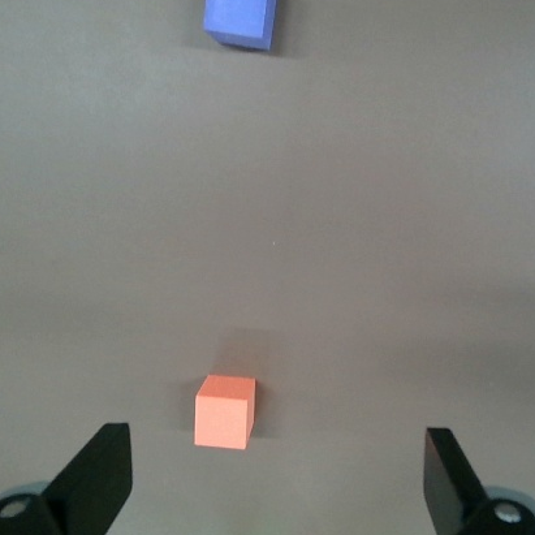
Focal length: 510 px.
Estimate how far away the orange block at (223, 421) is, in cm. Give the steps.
Actual span ≈ 8.1 cm
Edge pixels: (221, 446), (227, 376)
Span in the image = √((227 - 221)² + (446 - 376)²) = 70 px
Distance from the camera = focal length × actual span / span in the image = 510 × 8.1 / 70 = 59.0 cm
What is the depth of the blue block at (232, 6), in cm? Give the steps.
Actual span ≈ 6.6 cm
Edge pixels: (206, 3), (273, 11)
Span in the image = √((273 - 206)² + (11 - 3)²) = 67 px
Distance from the camera = focal length × actual span / span in the image = 510 × 6.6 / 67 = 50.2 cm
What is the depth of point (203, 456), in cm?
65.5
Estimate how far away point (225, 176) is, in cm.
58.1
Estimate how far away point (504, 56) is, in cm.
54.5
